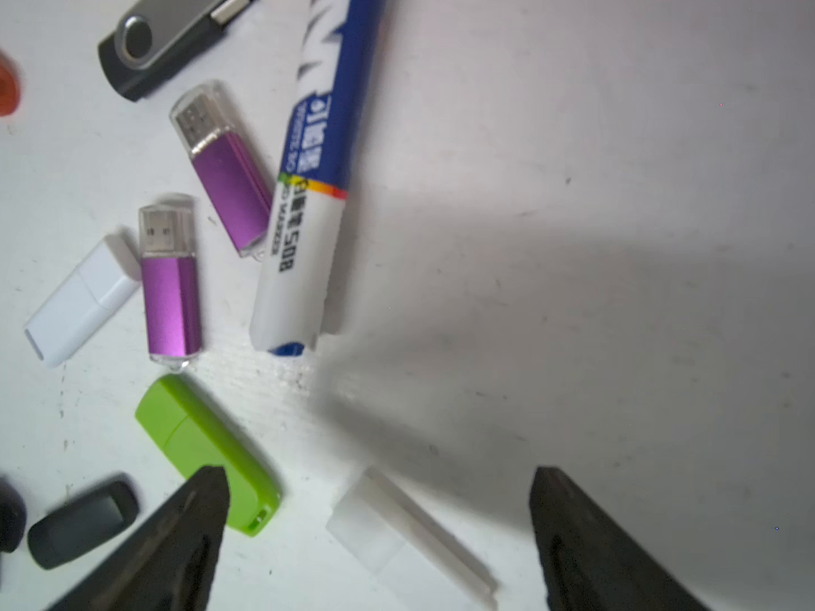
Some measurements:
> sideways move needed to align with the green drive @ (203,440)?
left: 6 cm
> how far to the pale white flash drive @ (406,533) from the fingertips
3 cm
> What's the depth to the green drive @ (203,440)?
12 cm
